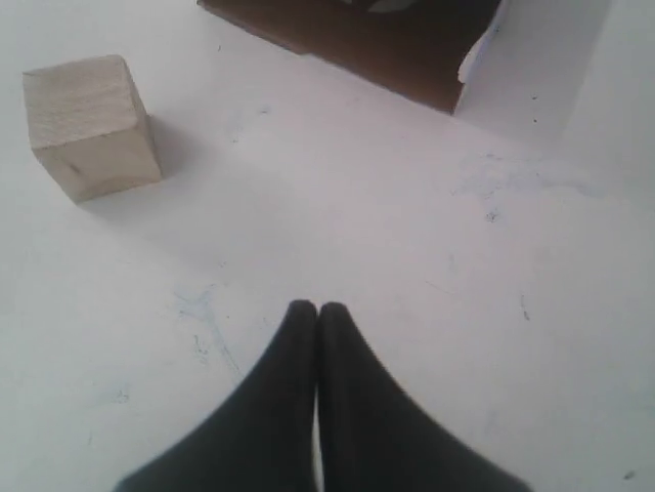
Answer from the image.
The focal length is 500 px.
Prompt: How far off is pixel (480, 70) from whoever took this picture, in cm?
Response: 45.7 centimeters

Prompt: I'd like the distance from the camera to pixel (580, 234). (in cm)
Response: 37.5 centimeters

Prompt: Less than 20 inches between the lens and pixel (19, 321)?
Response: Yes

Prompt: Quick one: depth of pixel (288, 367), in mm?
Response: 92 millimeters

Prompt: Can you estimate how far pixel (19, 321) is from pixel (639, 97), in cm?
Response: 51.8 centimeters

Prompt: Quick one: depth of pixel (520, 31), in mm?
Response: 483 millimeters

